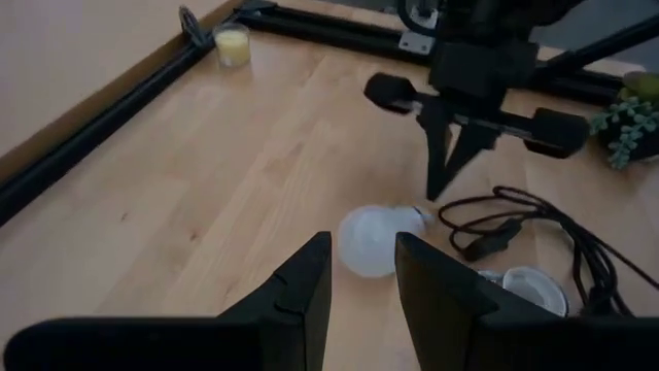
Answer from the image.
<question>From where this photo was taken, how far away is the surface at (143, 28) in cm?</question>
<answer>The estimated depth of the surface at (143, 28) from the camera is 54.5 cm.</answer>
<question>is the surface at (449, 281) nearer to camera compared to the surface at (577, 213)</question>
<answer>Yes</answer>
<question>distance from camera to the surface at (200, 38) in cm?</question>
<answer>The depth at the surface at (200, 38) is 49.4 cm.</answer>
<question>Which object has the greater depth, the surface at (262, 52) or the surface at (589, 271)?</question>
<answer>Looking at the surface at (262, 52) and the surface at (589, 271), the one further back is the surface at (262, 52).</answer>
